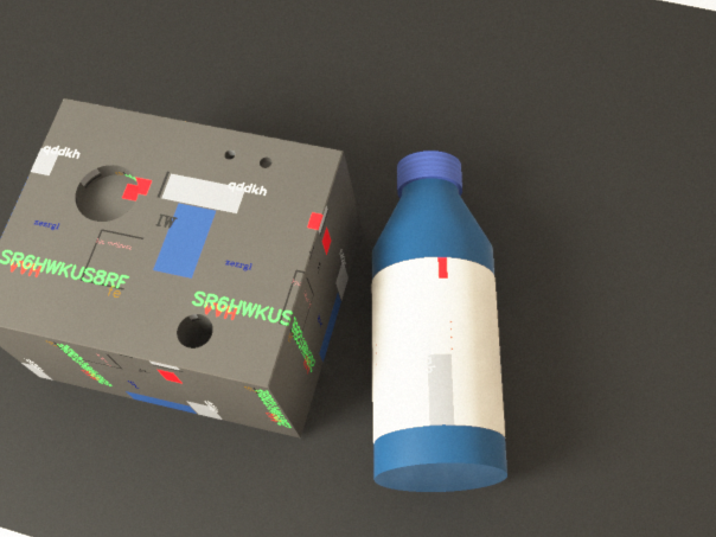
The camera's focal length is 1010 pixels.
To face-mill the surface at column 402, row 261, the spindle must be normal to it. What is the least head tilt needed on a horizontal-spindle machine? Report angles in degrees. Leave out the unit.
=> 63
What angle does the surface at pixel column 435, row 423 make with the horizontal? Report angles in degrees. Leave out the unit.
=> 2
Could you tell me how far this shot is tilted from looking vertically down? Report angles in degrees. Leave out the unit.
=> 25
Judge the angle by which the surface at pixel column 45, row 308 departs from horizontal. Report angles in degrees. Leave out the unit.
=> 0
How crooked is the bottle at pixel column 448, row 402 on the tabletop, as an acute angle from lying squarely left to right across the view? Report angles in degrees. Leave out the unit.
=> 90
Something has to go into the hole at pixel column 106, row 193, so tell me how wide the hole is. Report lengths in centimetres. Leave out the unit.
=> 3
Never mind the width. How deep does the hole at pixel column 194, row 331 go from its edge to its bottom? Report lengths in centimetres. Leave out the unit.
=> 2
